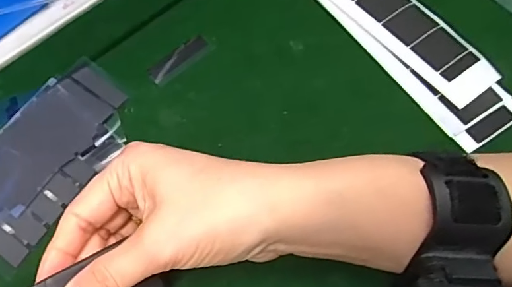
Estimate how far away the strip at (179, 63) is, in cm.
31.4
